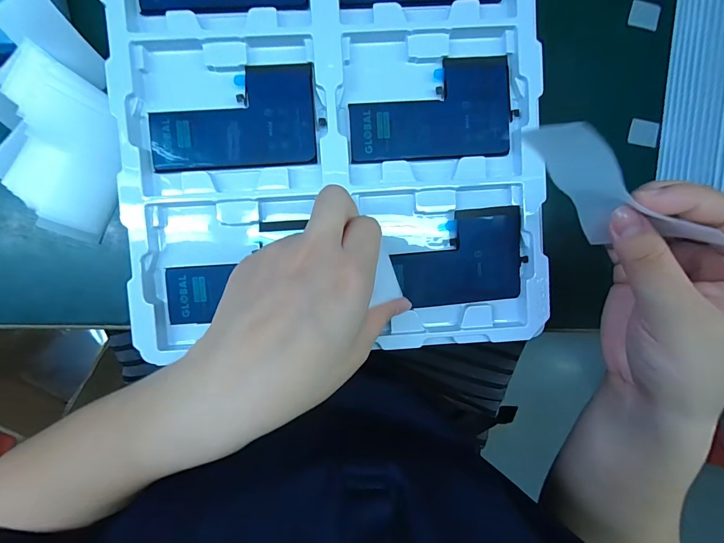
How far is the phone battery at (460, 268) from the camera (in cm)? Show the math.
Endpoints: (389, 256), (520, 256)
Real size ≈ 9.1 cm
Size in pixels = 520 − 389 = 131 px
Focal length ≈ 350 px
Distance from the camera = focal length × real size ÷ size in pixels = 350 × 9.1 ÷ 131 = 24.3 cm
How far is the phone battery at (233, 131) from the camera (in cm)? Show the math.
Endpoints: (148, 122), (314, 112)
Real size ≈ 11.1 cm
Size in pixels = √((314 − 148)² + (122 − 112)²) = 166 px
Distance from the camera = focal length × real size ÷ size in pixels = 350 × 11.1 ÷ 166 = 23.4 cm
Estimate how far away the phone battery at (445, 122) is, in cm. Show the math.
Endpoints: (349, 114), (510, 105)
Real size ≈ 11.0 cm
Size in pixels = √((510 − 349)² + (114 − 105)²) = 161 px
Distance from the camera = focal length × real size ÷ size in pixels = 350 × 11.0 ÷ 161 = 23.9 cm
